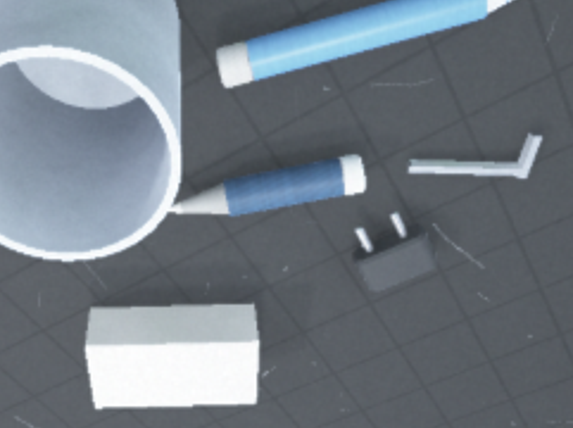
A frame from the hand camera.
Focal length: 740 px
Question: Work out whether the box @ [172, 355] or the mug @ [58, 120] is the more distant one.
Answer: the box

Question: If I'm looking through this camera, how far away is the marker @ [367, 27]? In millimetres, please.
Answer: 321 millimeters

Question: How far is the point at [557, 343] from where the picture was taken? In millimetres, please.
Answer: 475 millimeters

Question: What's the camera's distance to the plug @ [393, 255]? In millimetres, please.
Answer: 398 millimeters

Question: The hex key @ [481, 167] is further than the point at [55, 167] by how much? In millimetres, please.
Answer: 92 millimeters

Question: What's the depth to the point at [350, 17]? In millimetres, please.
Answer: 323 millimeters

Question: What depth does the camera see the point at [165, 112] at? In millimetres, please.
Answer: 224 millimeters

